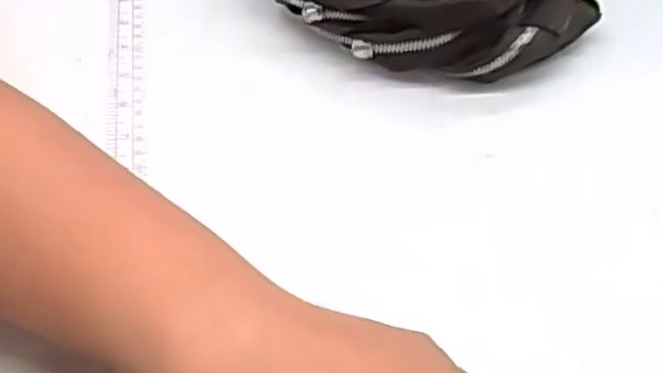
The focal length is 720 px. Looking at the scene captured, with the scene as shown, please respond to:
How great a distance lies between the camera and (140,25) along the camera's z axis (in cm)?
43.8

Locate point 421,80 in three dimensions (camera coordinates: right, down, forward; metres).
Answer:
(0.051, -0.062, 0.422)

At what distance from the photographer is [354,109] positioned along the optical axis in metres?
0.42

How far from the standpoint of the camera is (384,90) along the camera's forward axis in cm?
42.3

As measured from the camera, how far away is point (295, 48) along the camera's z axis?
434 mm

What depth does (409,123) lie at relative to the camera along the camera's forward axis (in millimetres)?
423

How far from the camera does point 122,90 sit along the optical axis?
39.9cm

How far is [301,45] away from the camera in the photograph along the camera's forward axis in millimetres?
434

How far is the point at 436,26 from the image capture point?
1.324 ft

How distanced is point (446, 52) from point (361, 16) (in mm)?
54

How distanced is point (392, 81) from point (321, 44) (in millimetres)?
49

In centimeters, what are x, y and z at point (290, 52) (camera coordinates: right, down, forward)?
(-2.6, -8.2, 43.3)

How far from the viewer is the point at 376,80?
0.42 m

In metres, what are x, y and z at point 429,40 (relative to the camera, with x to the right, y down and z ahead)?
(0.054, -0.082, 0.406)
